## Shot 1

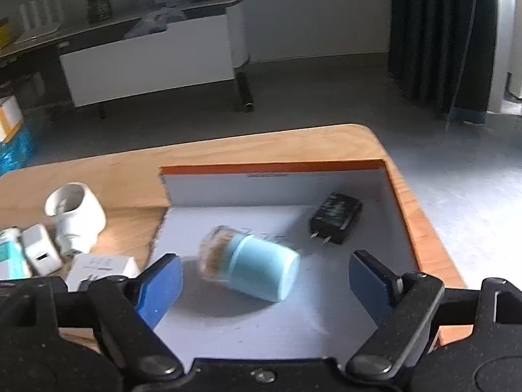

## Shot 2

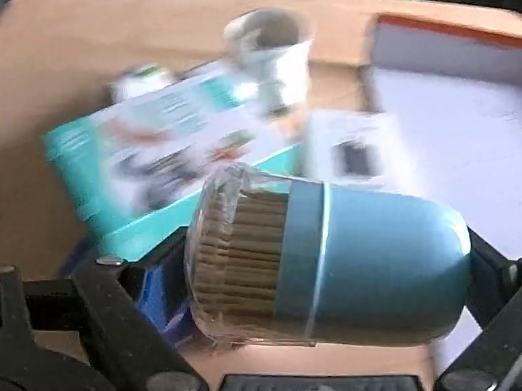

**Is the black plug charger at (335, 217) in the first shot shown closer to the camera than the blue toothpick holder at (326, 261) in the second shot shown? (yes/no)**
No.

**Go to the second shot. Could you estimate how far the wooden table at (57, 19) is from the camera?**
Roughly 39.2cm.

